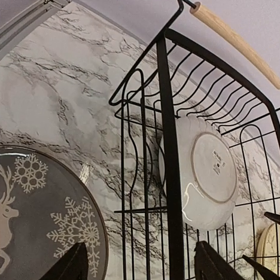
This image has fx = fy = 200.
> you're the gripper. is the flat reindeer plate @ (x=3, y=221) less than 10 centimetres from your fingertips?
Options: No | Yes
No
